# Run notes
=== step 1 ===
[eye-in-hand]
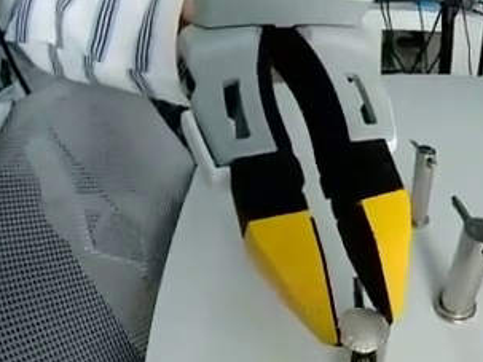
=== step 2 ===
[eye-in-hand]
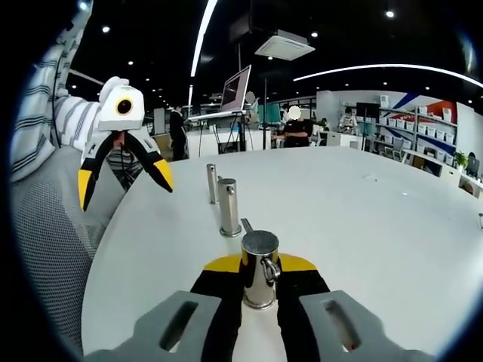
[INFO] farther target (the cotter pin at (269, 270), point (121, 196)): point (121, 196)
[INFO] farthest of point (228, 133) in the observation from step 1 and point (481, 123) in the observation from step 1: point (481, 123) in the observation from step 1
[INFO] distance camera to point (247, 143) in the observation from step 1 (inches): 4.5
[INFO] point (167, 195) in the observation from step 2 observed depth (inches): 11.0
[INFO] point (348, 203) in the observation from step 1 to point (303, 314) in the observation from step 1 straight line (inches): 1.7
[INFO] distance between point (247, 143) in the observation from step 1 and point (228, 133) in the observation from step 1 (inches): 0.3
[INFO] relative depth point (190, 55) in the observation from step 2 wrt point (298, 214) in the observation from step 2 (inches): 88.1
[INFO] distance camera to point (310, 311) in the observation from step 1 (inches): 3.8
